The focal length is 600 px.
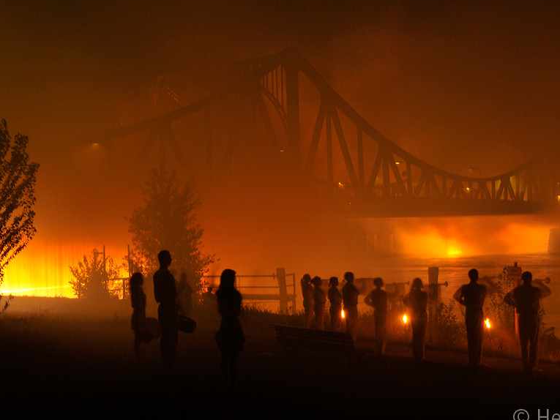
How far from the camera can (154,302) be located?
697 inches

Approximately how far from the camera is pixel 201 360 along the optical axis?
9188mm

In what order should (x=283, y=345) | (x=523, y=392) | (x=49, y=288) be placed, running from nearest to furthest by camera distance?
(x=523, y=392) → (x=283, y=345) → (x=49, y=288)

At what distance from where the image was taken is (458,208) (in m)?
58.9

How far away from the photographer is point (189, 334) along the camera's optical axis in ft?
39.9

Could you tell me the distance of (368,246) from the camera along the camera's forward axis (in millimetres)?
69292

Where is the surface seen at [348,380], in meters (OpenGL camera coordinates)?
(0.90, -2.25, -7.92)

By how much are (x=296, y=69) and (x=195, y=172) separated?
71.4 ft

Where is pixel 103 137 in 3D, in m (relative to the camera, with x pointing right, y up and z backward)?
(-10.67, 4.41, -36.74)

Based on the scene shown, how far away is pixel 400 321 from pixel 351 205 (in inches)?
1276

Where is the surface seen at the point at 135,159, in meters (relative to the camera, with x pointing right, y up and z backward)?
(-9.05, 3.20, -38.08)

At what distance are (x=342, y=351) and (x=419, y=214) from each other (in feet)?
150

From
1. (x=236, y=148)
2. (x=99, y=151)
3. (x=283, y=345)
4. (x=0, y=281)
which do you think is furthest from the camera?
(x=236, y=148)

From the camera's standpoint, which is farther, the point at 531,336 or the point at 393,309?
the point at 393,309

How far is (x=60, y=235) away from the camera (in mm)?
30866

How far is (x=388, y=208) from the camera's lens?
4986cm

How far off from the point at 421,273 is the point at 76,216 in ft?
123

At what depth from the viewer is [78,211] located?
31.8 m

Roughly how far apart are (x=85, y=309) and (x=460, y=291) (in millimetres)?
11742

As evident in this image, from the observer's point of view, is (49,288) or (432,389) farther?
(49,288)

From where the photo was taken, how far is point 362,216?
48437 millimetres

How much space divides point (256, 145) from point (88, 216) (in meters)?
18.6
